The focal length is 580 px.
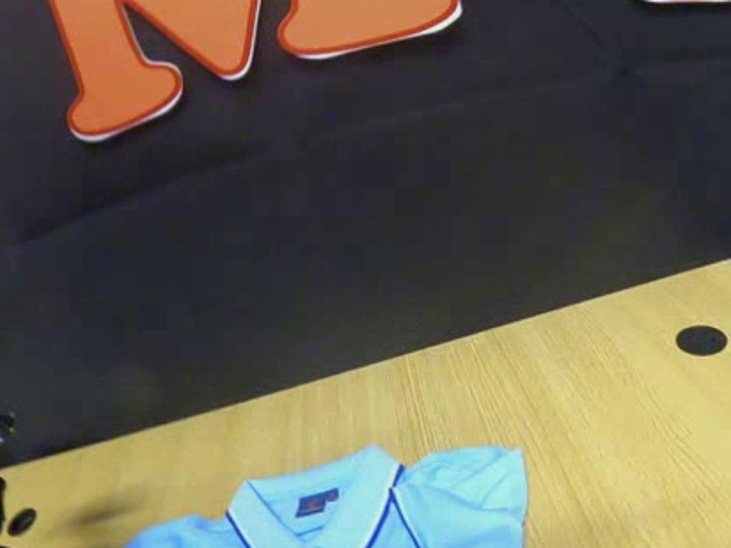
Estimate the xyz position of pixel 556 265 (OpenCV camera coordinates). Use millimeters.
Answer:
(203, -14, 584)

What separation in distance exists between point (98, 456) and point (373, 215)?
0.490 metres

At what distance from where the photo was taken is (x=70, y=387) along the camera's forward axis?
61.3 cm

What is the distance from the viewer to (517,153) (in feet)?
1.651

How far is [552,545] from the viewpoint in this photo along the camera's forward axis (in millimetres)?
341

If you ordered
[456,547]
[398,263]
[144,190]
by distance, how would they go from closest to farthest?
[456,547] < [144,190] < [398,263]

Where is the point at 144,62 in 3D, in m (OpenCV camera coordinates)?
(-0.191, -0.211, 0.434)

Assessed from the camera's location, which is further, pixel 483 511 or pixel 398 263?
pixel 398 263

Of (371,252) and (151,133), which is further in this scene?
(371,252)

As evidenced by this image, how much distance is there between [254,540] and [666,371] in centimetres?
41.4

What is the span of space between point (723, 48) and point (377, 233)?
40.7cm

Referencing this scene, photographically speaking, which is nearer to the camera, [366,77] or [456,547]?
[456,547]

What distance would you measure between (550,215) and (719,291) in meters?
0.236

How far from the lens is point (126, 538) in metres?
0.480

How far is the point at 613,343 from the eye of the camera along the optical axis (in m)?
0.545

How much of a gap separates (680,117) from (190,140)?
0.459 meters

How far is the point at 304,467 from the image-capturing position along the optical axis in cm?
51.4

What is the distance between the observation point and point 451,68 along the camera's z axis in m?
0.456

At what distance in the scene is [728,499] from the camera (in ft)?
1.041

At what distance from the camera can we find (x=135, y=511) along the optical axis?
51.6cm

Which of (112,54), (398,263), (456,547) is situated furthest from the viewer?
(398,263)

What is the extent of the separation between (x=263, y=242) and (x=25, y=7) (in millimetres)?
361

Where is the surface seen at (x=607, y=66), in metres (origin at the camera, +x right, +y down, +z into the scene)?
(0.211, -0.223, 0.454)
